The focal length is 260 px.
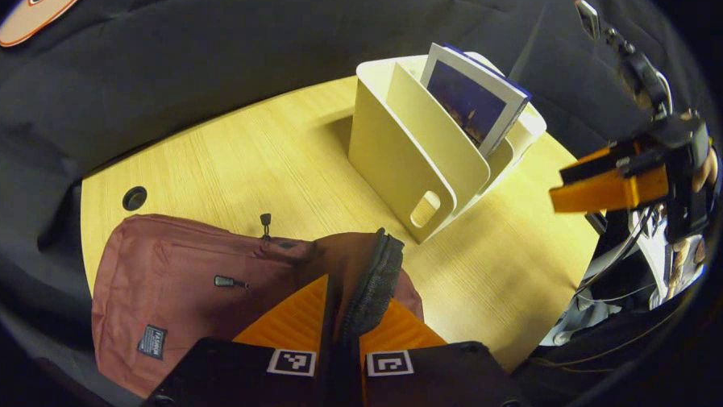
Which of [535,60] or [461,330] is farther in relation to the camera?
[535,60]

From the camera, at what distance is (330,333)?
0.091m

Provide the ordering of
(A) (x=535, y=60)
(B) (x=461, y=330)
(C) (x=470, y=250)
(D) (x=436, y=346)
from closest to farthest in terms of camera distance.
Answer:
(D) (x=436, y=346) < (B) (x=461, y=330) < (C) (x=470, y=250) < (A) (x=535, y=60)

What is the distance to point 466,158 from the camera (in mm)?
335

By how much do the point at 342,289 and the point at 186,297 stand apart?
0.222 meters

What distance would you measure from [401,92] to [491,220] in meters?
0.306

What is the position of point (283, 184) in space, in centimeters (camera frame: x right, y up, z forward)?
(-12.6, 3.3, 40.3)

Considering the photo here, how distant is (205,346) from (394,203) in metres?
0.354

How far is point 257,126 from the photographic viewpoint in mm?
456

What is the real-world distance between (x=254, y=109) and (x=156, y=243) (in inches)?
14.98

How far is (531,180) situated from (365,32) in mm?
532

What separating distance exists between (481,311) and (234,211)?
430 millimetres

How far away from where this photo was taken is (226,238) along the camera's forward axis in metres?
0.264

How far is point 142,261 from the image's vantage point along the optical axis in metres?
0.212

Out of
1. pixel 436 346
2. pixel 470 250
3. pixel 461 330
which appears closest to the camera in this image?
pixel 436 346

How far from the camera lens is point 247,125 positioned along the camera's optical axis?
452mm

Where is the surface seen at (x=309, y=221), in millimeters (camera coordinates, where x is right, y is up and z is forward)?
(-78, -31, 379)

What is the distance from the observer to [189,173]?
37.5 cm

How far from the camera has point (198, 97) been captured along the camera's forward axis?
355 millimetres

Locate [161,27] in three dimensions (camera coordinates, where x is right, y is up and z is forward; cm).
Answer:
(-26.8, 26.8, 18.7)

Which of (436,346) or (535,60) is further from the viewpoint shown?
(535,60)

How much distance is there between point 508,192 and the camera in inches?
19.24

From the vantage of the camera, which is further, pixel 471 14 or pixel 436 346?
pixel 471 14
